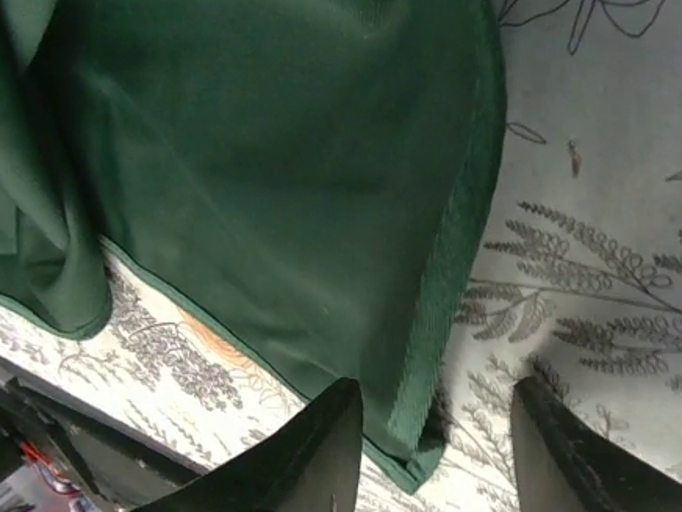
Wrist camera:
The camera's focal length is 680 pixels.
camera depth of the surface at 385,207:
0.139 metres
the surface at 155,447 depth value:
0.367 metres
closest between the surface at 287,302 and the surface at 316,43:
the surface at 316,43
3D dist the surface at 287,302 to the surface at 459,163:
0.080 metres
